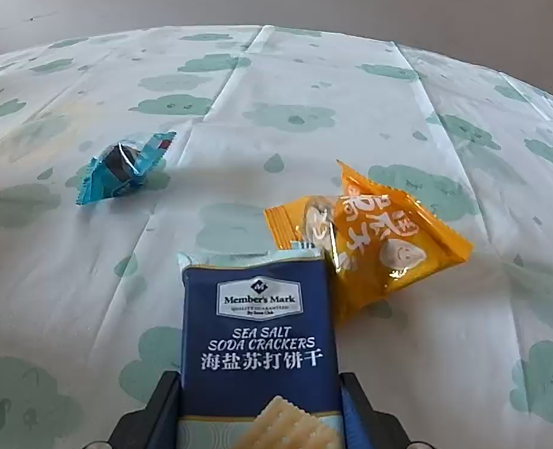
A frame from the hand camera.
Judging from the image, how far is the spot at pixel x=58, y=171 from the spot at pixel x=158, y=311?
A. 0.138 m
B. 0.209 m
A
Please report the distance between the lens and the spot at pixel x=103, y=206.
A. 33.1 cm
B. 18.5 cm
B
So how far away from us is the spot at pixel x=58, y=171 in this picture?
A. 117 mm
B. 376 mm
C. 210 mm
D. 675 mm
C
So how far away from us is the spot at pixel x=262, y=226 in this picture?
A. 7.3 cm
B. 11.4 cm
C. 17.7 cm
C
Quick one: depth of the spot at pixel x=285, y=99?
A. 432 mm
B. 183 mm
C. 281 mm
C
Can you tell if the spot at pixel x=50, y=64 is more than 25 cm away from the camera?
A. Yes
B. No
A
